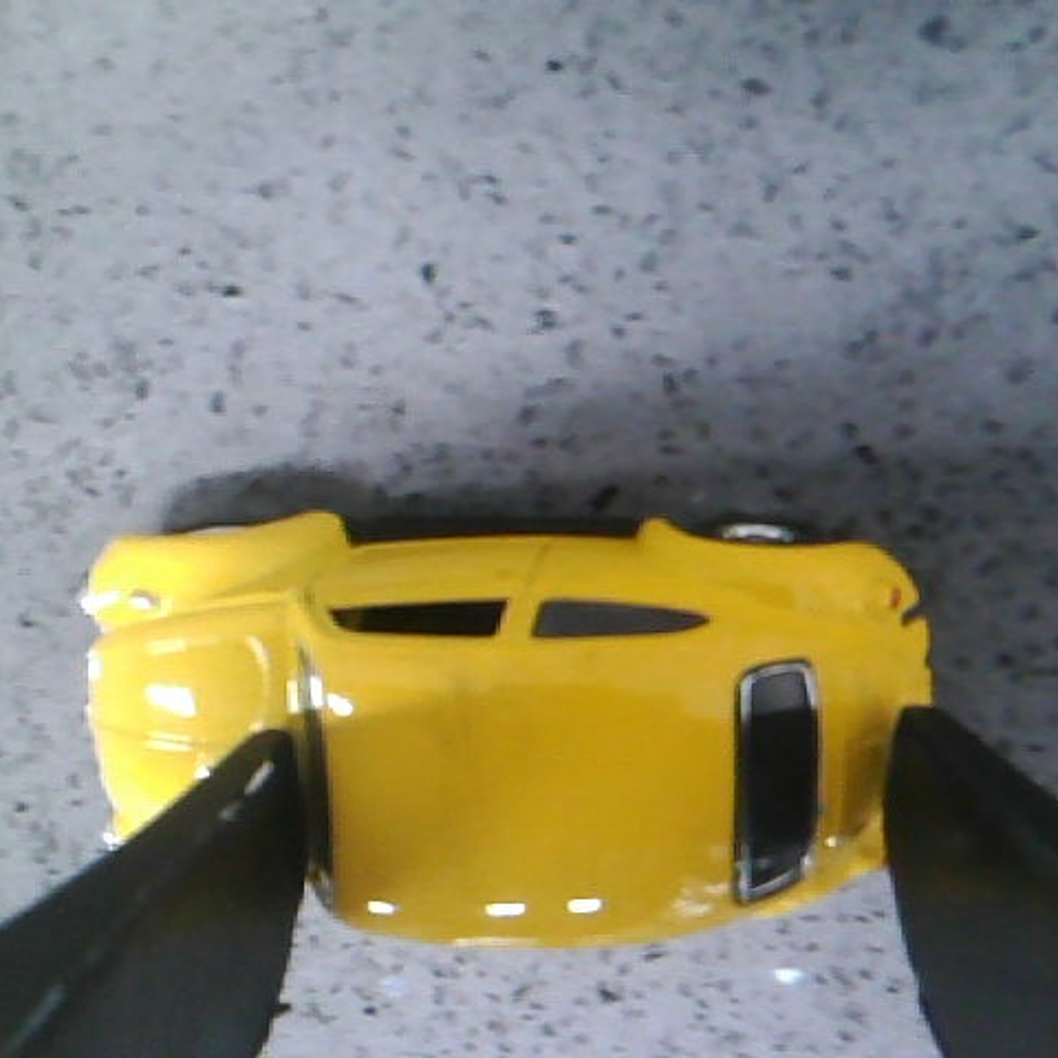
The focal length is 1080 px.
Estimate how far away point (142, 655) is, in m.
0.12
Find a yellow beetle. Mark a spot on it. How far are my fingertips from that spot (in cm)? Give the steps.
Where the fingertips would meet: pixel (618, 801), depth ≈ 11.7 cm
Yellow beetle: pixel (569, 739), depth ≈ 10.7 cm
Ahead = object depth - fingertip depth = 10.7 - 11.7 = -1.0 cm
Right of the fingertips ≈ -0.5 cm
Down from the fingertips ≈ -0.9 cm
Distance = √(ahead² + right² + down²) = √((-1.0)² + (-0.5)² + (-0.9)²) = 1.4 cm
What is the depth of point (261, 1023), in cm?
9.9
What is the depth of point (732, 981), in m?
0.15
